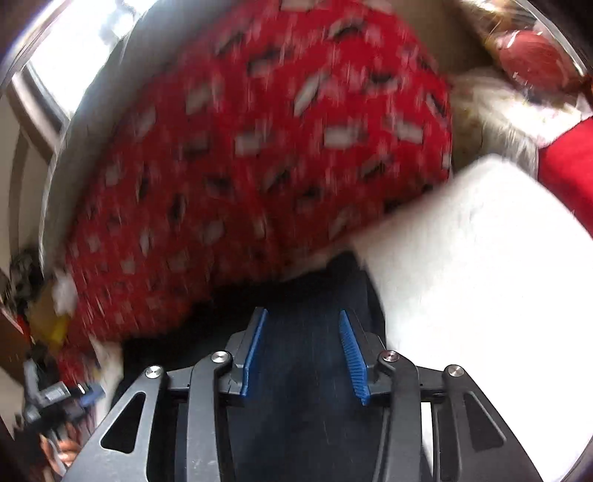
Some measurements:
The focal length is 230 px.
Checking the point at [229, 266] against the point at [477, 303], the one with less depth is the point at [477, 303].
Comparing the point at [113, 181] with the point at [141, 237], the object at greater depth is the point at [141, 237].
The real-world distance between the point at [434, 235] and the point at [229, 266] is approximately 0.285 m.
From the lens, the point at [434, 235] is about 0.200 m away.
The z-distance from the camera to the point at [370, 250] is 0.238 m.
